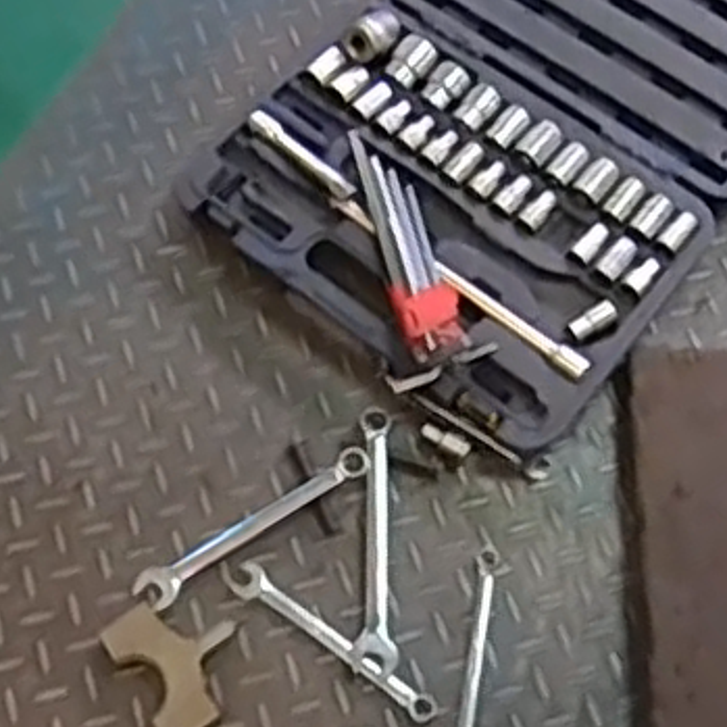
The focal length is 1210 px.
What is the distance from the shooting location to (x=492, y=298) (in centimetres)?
95.3

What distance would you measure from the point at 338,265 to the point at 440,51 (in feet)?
0.720

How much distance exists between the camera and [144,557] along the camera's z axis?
895 millimetres

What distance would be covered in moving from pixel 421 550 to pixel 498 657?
0.093 meters

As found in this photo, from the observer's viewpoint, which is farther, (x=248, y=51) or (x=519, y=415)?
(x=248, y=51)

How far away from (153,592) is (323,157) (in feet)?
1.249

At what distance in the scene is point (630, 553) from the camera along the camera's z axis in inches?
35.21

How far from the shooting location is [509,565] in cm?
89.9

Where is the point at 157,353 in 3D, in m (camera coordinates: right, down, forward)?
(-0.167, -0.009, 0.974)

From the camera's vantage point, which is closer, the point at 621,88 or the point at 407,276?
the point at 407,276

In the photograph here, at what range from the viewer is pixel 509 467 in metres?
0.936

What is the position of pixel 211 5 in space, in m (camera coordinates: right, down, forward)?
(-0.144, -0.339, 1.132)

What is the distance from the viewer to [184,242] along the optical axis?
3.329 feet

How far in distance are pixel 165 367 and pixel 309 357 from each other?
11.6 centimetres

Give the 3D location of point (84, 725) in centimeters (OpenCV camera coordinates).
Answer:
(-19.3, 25.0, 84.2)

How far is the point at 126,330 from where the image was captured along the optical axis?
3.219 feet

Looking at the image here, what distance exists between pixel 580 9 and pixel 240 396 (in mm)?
481

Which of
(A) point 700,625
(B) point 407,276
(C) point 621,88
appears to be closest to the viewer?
(A) point 700,625

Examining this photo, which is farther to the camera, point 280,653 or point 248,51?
point 248,51

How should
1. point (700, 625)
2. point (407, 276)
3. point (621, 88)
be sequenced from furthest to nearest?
point (621, 88) → point (407, 276) → point (700, 625)

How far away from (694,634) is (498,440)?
0.195 meters

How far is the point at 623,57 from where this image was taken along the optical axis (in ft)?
3.566

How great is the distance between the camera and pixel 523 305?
95.3 cm
